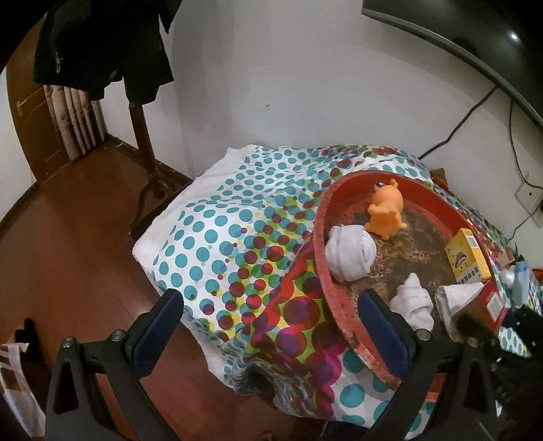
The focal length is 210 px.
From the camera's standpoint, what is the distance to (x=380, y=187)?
250mm

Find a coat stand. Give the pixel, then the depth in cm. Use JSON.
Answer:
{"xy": [142, 135], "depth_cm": 64.7}

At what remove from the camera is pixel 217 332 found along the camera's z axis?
294 millimetres

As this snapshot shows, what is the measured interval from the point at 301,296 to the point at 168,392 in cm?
74.3

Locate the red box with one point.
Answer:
[493,302]

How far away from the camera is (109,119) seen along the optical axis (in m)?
1.327

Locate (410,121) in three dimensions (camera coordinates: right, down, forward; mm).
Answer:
(321, -249, 352)

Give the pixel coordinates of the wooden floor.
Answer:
(68, 254)

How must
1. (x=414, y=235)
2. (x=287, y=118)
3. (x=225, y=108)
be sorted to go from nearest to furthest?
(x=414, y=235) → (x=287, y=118) → (x=225, y=108)

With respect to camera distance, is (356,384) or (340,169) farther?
(340,169)

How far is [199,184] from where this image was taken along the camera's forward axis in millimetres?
500

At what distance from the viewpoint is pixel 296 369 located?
0.167 m

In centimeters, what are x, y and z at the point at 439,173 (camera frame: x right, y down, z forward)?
(40.8, -13.6, 36.9)

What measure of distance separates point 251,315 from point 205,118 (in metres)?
0.728

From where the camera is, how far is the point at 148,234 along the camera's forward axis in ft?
1.258

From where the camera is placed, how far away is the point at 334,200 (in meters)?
0.255

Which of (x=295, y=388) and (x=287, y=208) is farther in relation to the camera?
(x=287, y=208)

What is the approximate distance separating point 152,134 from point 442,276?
4.500ft

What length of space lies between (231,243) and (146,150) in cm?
66.1

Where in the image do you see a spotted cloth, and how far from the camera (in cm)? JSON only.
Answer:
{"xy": [220, 237], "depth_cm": 35.5}

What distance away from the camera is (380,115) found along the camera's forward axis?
0.390 meters
